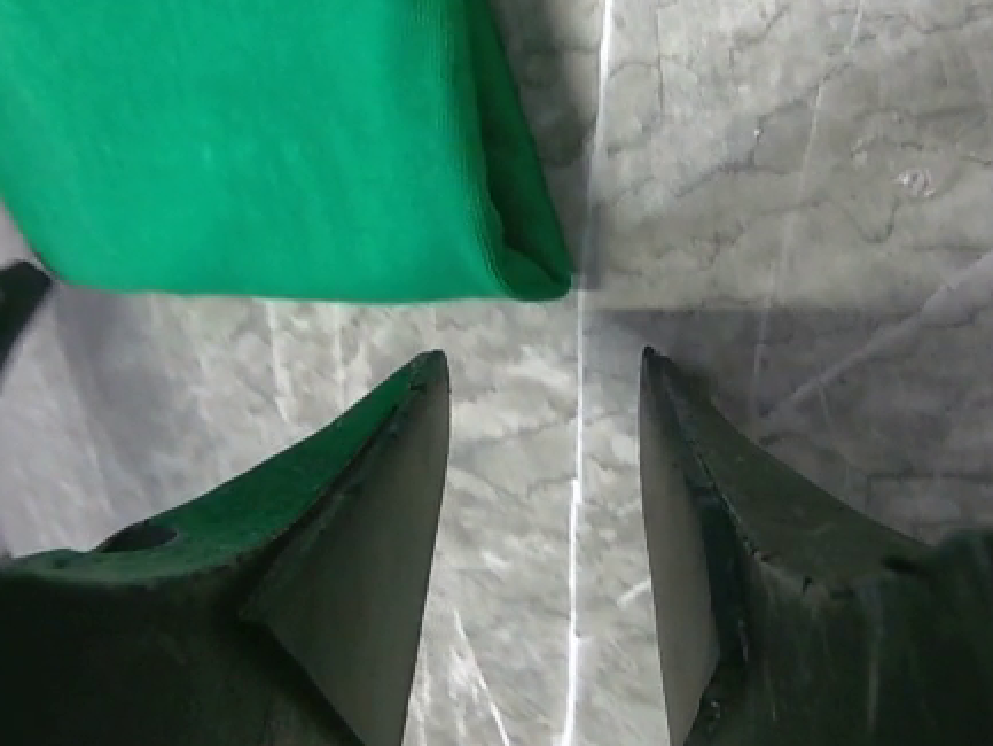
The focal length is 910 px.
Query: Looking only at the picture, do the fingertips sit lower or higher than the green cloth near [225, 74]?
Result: The fingertips are lower in the picture.
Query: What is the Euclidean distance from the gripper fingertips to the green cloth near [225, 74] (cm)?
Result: The fingertips are 8.9 centimeters from the green cloth.
